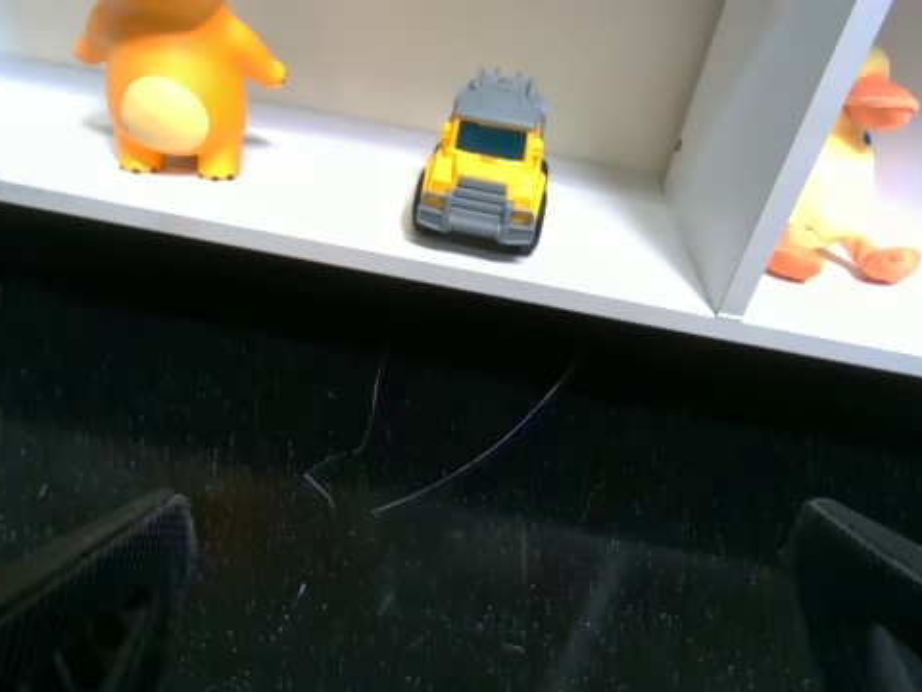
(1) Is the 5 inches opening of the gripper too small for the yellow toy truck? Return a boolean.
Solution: false
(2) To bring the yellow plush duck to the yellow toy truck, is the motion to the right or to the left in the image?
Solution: left
